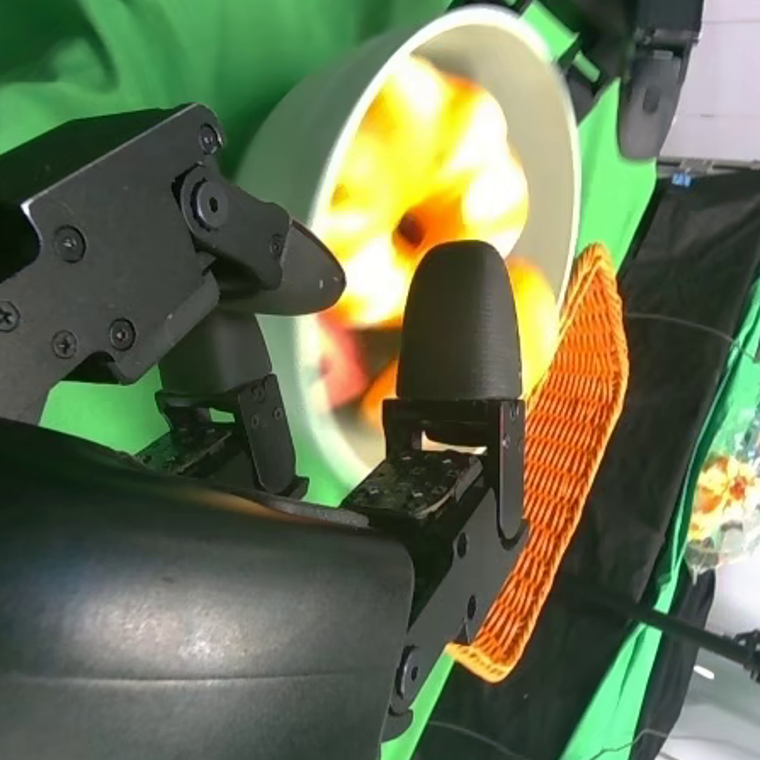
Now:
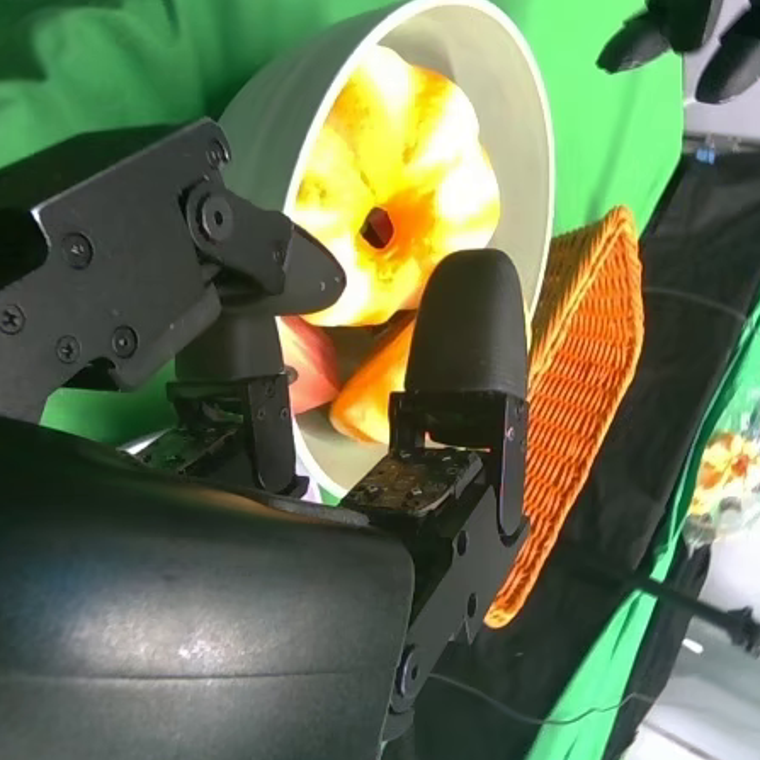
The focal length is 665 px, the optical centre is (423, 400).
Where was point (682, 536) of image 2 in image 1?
[684, 563]
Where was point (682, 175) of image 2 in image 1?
[659, 202]
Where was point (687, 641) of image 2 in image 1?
[698, 668]
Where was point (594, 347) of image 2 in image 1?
[579, 383]
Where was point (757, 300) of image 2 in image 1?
[742, 320]
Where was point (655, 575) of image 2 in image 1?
[659, 606]
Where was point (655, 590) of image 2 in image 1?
[660, 622]
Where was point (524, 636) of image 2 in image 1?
[529, 677]
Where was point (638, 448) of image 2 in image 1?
[633, 476]
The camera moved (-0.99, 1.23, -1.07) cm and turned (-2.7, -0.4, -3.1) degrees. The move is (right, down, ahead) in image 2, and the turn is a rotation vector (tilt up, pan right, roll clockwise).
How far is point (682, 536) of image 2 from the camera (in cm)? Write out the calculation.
In image 1: (684, 563)
Lens distortion: small
With the camera's turn undone = (684, 563) rotated by (2.7, 0.4, 3.1) degrees = (678, 544)
Shift in y = 544 - 536 = 8 px, too small to triangulate
Depth by eye ≈ 111.9 cm
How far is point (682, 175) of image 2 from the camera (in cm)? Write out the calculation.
In image 1: (659, 202)
Lens distortion: small
With the camera's turn undone = (659, 202) rotated by (2.7, 0.4, 3.1) degrees = (679, 180)
Shift in y = 180 - 175 = 5 px, too small to triangulate
Depth by eye ≈ 120.7 cm
